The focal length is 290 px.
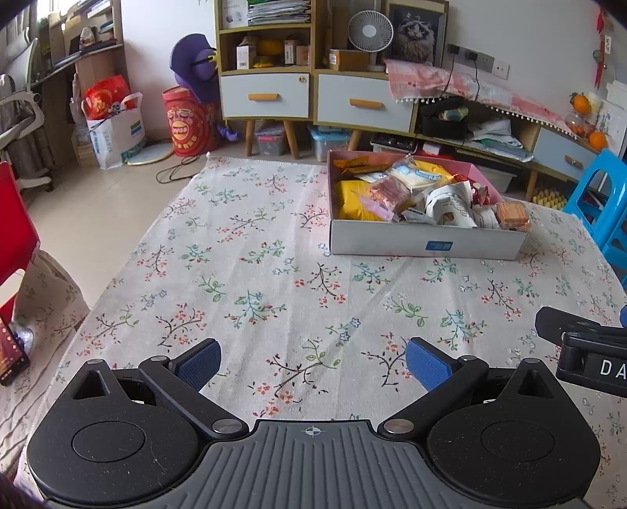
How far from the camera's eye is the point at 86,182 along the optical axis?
1196mm

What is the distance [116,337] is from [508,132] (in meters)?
1.37

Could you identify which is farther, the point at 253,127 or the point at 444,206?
the point at 253,127

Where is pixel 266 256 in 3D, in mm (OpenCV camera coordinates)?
(-54, -15, 324)

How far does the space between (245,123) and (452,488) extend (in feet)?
4.42

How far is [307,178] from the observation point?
1.468 feet

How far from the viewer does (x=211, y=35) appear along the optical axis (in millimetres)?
963

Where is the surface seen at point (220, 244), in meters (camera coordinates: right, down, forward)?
(-0.112, -0.031, 0.336)

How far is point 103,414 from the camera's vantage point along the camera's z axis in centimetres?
5.2

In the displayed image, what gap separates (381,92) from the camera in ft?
2.97

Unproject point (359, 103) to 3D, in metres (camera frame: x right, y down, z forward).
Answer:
(0.164, -0.614, 0.946)

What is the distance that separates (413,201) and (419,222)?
0.04 meters

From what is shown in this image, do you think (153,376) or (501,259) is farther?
(501,259)

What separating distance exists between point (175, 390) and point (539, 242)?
49.1 centimetres

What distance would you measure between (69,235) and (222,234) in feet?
3.49

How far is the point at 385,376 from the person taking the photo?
0.23m

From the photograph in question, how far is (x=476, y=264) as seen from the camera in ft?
1.03

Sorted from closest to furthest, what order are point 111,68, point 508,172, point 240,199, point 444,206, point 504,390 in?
1. point 504,390
2. point 444,206
3. point 240,199
4. point 508,172
5. point 111,68

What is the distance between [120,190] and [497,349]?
1454 millimetres

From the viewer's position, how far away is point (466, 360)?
0.09 m

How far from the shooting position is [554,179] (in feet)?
3.32

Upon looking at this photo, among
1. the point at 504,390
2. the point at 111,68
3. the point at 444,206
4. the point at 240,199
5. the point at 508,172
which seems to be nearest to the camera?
the point at 504,390

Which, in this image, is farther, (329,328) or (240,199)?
(240,199)
